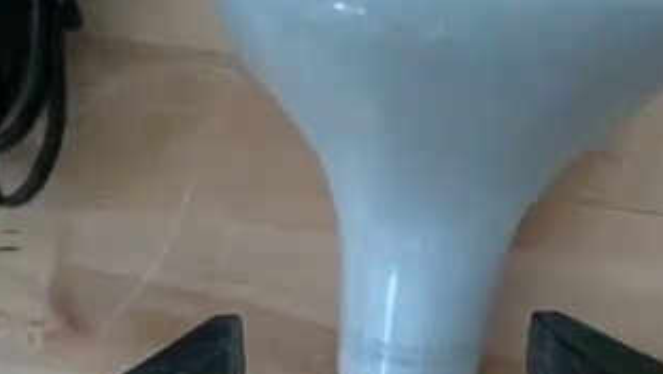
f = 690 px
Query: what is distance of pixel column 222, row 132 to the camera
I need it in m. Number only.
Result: 0.194
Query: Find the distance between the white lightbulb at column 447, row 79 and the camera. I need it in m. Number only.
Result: 0.107
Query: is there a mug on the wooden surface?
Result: no, there's no mug in view.
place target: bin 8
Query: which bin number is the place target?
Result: bin 8
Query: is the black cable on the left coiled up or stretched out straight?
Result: it's coiled up in loops.
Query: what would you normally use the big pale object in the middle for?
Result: lighting up a room
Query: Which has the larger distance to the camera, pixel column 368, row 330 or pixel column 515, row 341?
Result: pixel column 515, row 341
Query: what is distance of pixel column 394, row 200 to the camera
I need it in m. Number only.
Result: 0.130
